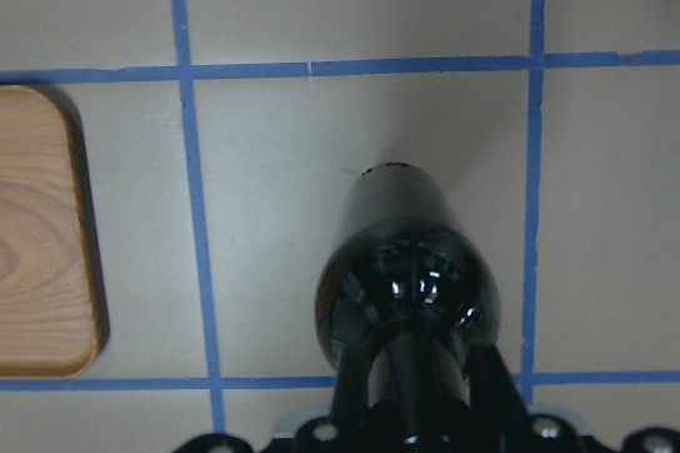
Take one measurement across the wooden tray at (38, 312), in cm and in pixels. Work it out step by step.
True span ≈ 22.2 cm
Edge pixels: (38, 93), (38, 377)
Span in the image = 377 - 93 = 284 px
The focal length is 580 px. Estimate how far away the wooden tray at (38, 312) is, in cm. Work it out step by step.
Distance = focal length * true span / span in the image = 580 * 22.2 / 284 = 45.3 cm
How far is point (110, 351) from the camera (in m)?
0.448
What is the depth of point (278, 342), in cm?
44.2
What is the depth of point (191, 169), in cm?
41.6
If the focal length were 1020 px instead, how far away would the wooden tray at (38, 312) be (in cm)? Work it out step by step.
Distance = focal length * true span / span in the image = 1020 * 22.2 / 284 = 79.7 cm
